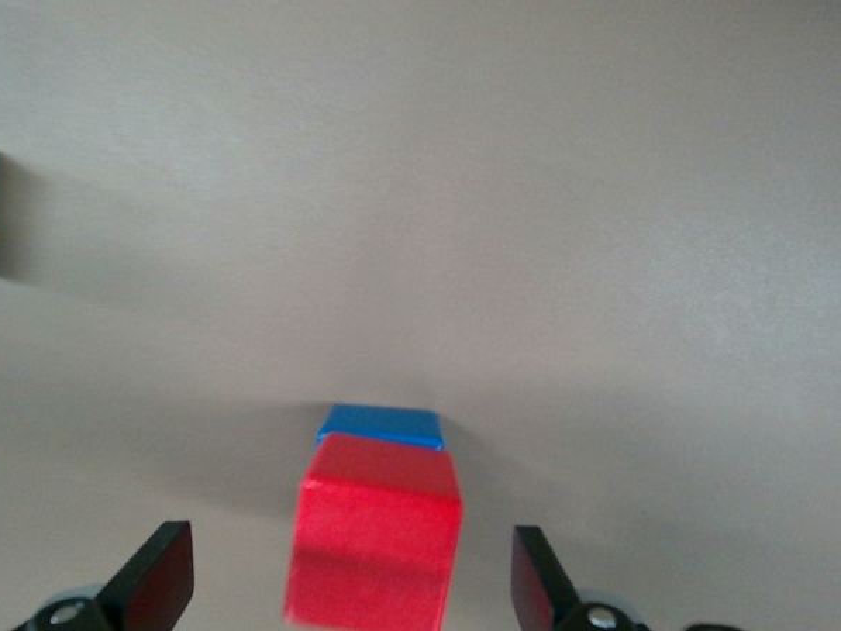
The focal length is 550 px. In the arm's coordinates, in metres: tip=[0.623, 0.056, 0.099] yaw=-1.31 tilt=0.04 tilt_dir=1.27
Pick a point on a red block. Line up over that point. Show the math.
Red block: at (372, 540)
Going straight down, the gripper lands at: (358, 537)
Error right in the image ≈ 0.004 m
Error up in the image ≈ -0.001 m
Image right, in the arm's axes = (cos(yaw), sin(yaw)) = (cos(-1.31), sin(-1.31)) = (0.258, -0.966)
Image up, in the arm's axes = (-sin(yaw), cos(yaw)) = (0.966, 0.258)
Move = error right * image right + error up * image up = 0.004 * (0.258, -0.966) + (-0.001) * (0.966, 0.258) = (0.000, -0.004) m
New position = tip + move = (0.623, 0.056) + (0.000, -0.004) = (0.623, 0.052) m
Distance to move = sqrt(0.000^2 + (-0.004)^2) = 0.004 m
Already lined up (within 0.02 m)? 0.004 < 0.02, so yes
